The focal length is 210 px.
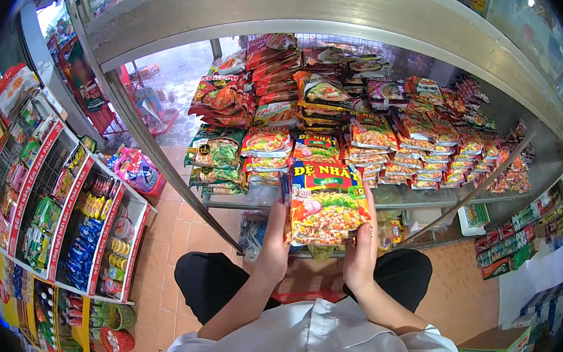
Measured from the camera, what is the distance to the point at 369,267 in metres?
0.266

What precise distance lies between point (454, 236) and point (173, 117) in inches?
109.45

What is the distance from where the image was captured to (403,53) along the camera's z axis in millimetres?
980

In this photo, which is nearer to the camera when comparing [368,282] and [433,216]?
[368,282]

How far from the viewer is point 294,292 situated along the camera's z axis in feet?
3.386

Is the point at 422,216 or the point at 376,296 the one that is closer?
the point at 376,296

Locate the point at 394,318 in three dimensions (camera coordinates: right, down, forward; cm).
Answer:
(20.1, 25.6, 26.0)

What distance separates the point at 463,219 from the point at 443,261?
14.88 inches

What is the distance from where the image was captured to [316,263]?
1011 millimetres

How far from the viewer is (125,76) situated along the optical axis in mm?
1410

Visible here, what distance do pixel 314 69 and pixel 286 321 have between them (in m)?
0.632

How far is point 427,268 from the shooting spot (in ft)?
1.694

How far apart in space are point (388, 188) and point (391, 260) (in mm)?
492

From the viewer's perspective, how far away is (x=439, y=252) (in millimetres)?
1028

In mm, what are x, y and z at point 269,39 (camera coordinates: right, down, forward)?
(-39, -421, 530)

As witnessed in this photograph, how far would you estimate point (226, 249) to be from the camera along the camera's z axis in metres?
1.141

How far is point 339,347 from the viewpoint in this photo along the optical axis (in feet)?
0.793

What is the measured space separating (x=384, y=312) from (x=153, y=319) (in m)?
1.368

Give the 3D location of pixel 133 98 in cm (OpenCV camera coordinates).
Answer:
(-135.9, -70.9, 141.4)

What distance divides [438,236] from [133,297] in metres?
2.173
